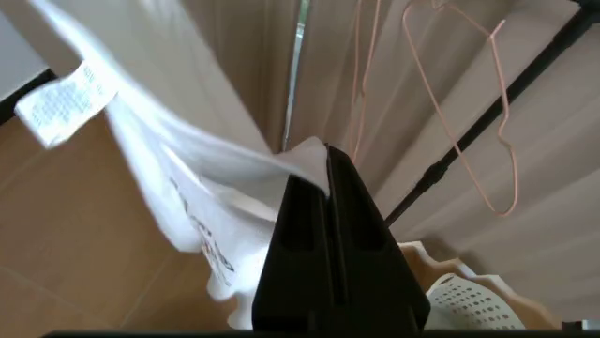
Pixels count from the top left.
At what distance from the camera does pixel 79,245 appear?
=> 1259mm, roughly.
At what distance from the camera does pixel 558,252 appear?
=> 1017mm, roughly.
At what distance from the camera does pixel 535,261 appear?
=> 1111mm, roughly.
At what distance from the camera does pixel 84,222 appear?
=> 1314mm, roughly.
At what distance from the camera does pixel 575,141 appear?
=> 698mm, roughly.
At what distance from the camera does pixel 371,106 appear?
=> 865mm, roughly.
